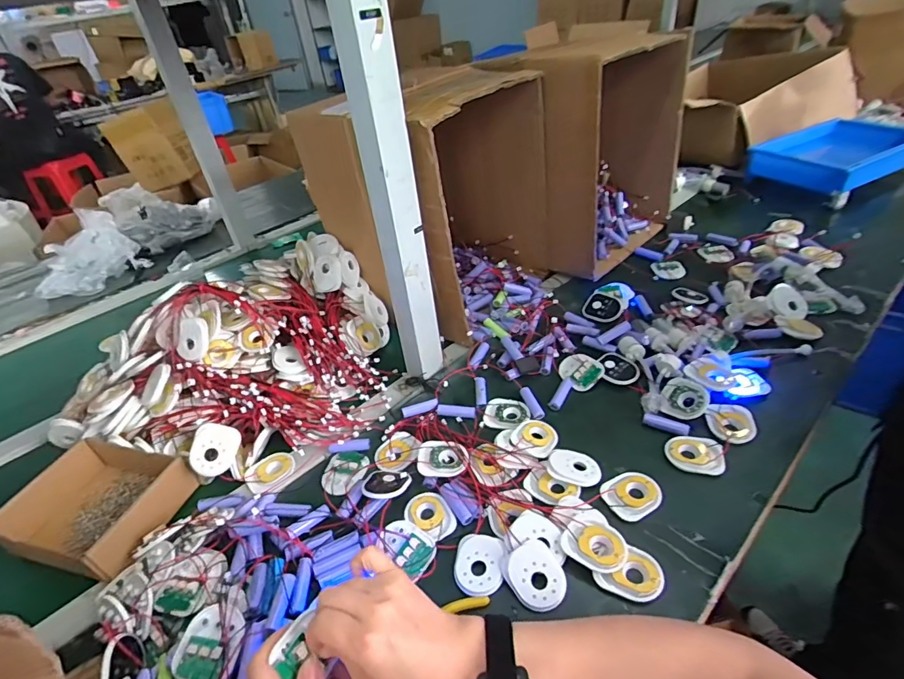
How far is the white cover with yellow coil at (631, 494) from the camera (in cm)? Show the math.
Edges: (611, 510), (654, 480)
True size ≈ 5.6 cm
Size in pixels = √((654 − 611)² + (510 − 480)²) = 52 px
Focal length ≈ 470 px
Distance = focal length × true size / size in pixels = 470 × 5.6 / 52 = 50.6 cm
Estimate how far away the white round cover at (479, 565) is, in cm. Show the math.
Edges: (479, 534), (479, 596)
True size ≈ 6.1 cm
Size in pixels = 596 − 534 = 62 px
Distance = focal length × true size / size in pixels = 470 × 6.1 / 62 = 46.2 cm
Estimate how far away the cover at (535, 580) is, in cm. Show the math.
Edges: (516, 548), (556, 608)
True size ≈ 6.7 cm
Size in pixels = √((556 − 516)² + (608 − 548)²) = 72 px
Distance = focal length × true size / size in pixels = 470 × 6.7 / 72 = 43.7 cm
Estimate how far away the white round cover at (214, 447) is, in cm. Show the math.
Edges: (211, 422), (211, 478)
True size ≈ 6.6 cm
Size in pixels = 478 − 422 = 56 px
Distance = focal length × true size / size in pixels = 470 × 6.6 / 56 = 55.4 cm
